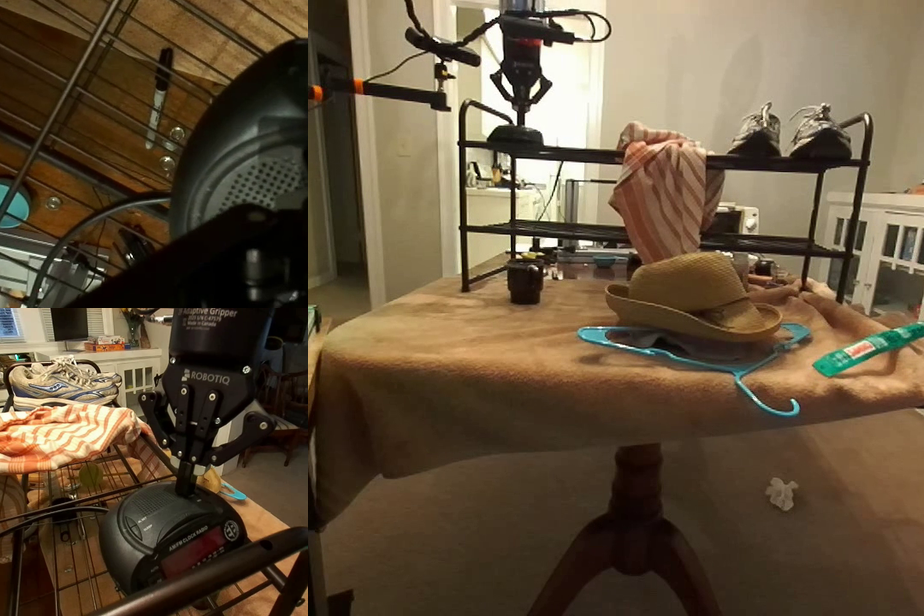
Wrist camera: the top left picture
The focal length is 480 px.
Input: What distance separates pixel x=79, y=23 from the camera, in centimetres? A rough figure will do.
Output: approx. 53 centimetres
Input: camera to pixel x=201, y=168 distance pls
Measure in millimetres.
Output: approx. 181 millimetres
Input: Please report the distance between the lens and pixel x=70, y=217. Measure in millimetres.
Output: approx. 682 millimetres
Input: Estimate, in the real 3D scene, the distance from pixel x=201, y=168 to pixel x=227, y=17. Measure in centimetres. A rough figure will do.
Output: approx. 34 centimetres
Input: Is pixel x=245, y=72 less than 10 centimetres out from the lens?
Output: no
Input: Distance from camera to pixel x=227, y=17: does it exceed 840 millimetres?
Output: no
